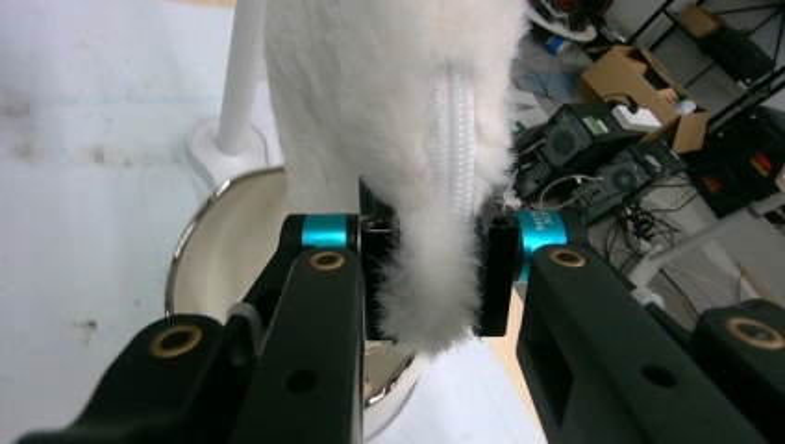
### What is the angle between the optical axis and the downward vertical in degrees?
42 degrees

